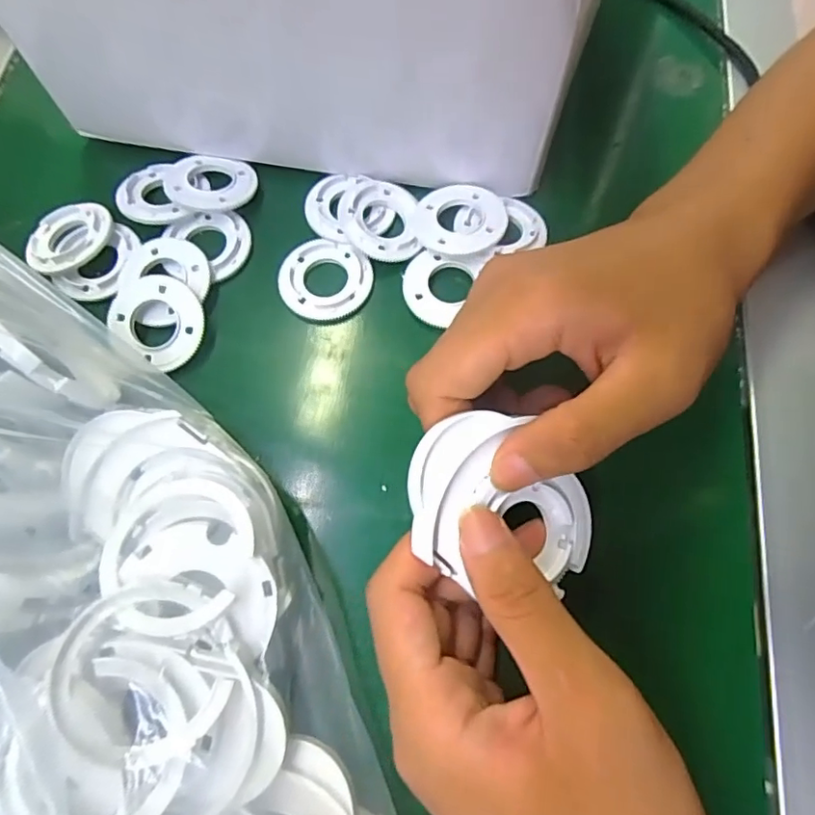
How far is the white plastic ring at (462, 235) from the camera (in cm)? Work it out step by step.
Endpoints: (412, 220), (508, 220)
Real span ≈ 4.6 cm
Apparent span = 508 - 412 = 96 px
Focal length ≈ 560 px
Depth = focal length × real span / apparent span = 560 × 4.6 / 96 = 26.8 cm
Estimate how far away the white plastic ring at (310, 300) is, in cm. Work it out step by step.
Endpoints: (277, 280), (374, 280)
Real span ≈ 4.5 cm
Apparent span = 374 - 277 = 97 px
Depth = focal length × real span / apparent span = 560 × 4.5 / 97 = 26.0 cm
